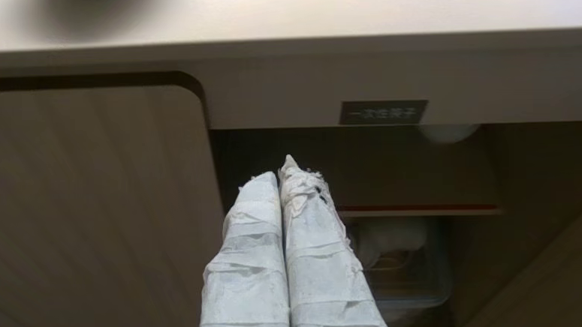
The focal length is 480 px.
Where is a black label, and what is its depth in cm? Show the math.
Position in the image: (373, 112)
Opposite edges: (341, 113), (424, 111)
Span in the image = sqrt((424 - 341)**2 + (113 - 111)**2) = 83 px
Real span ~ 6.7 cm
Distance = focal length * real span / span in the image = 480 * 6.7 / 83 = 38.7 cm
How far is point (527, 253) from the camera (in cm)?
64.1
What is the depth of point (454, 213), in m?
0.729
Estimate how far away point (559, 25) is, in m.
0.299
